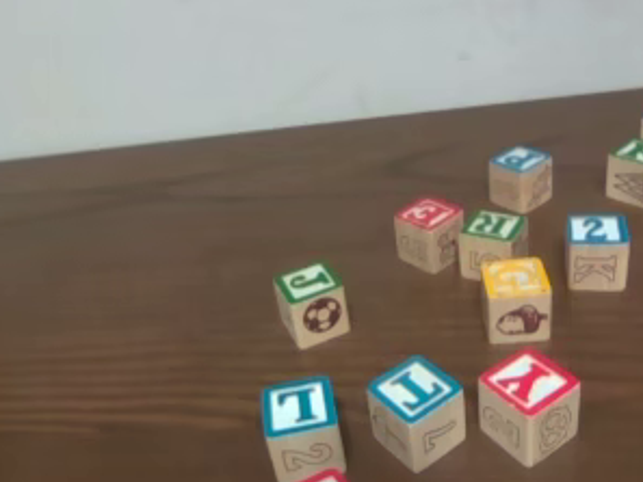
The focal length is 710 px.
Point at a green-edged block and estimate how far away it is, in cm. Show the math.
Pixel: (310, 282)
Opposite edges: (283, 291), (334, 272)
Size in the image = √((334 - 283)² + (291 - 272)²) = 54 px
Physical size ≈ 2.8 cm
Distance = focal length · physical size / size in the image = 710 · 2.8 / 54 = 36.8 cm
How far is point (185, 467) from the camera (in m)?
0.316
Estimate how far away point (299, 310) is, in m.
0.359
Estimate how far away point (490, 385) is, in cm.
28.8
